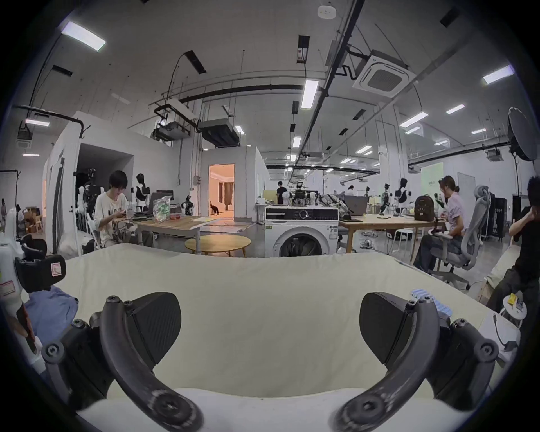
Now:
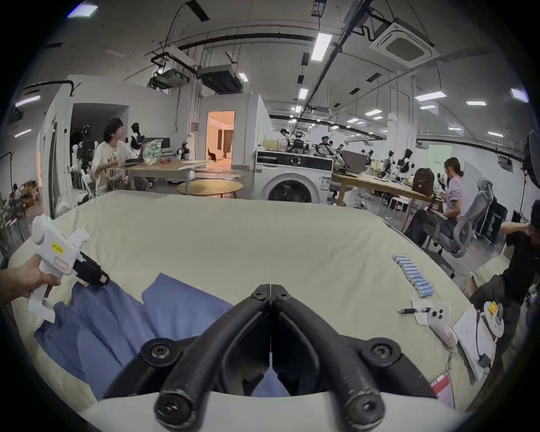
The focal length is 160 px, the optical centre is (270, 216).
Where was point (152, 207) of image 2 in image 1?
[167, 268]
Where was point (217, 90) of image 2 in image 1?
[217, 144]
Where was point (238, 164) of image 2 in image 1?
[241, 216]
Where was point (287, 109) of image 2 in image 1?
[282, 158]
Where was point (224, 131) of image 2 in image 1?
[224, 183]
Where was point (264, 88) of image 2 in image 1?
[260, 139]
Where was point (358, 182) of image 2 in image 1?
[364, 226]
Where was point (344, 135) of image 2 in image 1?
[339, 176]
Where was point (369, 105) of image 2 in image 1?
[359, 142]
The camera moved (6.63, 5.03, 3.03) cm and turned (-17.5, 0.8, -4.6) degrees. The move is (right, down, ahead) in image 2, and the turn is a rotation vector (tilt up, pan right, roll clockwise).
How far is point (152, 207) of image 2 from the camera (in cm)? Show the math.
Same point in image 1: (167, 268)
Lens distortion: too large to triangulate
Depth by eye ≈ 66.9 cm
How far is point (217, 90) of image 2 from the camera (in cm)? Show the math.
Same point in image 1: (217, 144)
Lens distortion: too large to triangulate
Depth by eye ≈ 445.0 cm
